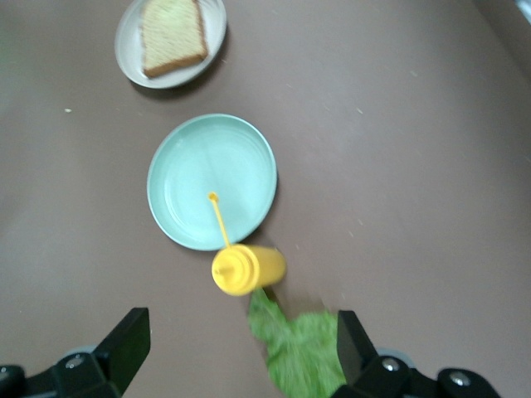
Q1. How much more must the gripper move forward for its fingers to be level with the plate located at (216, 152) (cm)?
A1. 33.1 centimeters.

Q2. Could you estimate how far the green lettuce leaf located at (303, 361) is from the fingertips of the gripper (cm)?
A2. 27.0 centimeters.

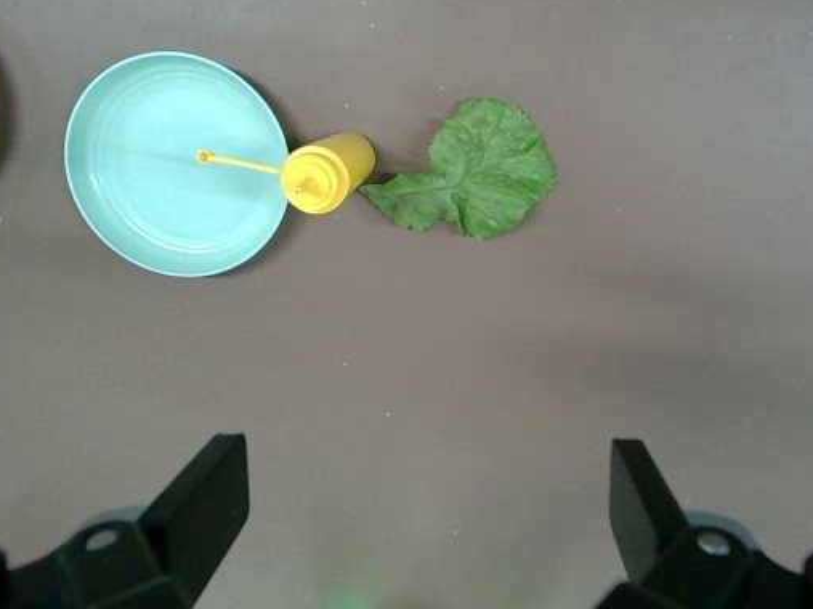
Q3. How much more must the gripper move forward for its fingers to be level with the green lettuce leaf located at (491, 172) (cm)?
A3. 39.8 centimeters.

